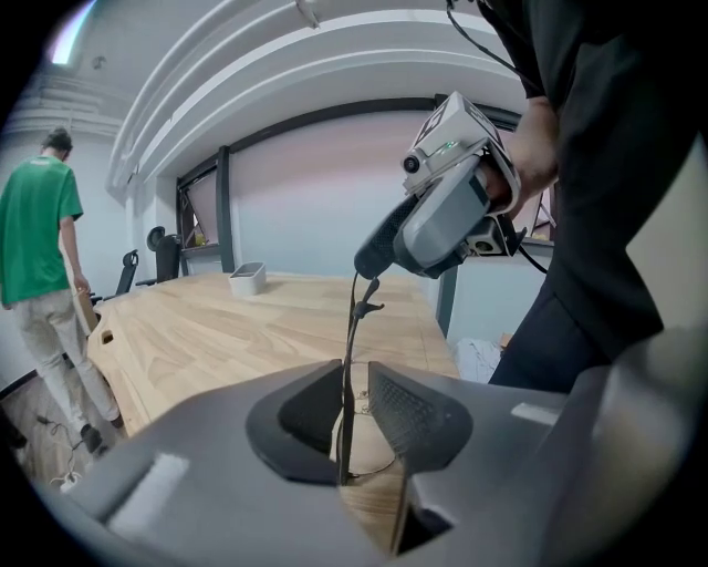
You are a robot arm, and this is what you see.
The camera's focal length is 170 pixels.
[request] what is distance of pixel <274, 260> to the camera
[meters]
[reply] 1.239 meters
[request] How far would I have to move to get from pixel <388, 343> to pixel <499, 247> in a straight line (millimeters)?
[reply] 195 millimeters
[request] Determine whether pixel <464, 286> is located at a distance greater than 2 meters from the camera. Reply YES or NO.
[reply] NO
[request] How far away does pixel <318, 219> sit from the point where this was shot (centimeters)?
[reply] 107.1 centimeters
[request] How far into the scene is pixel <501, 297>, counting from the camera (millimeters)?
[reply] 832 millimeters
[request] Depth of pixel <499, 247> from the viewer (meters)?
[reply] 0.122 meters
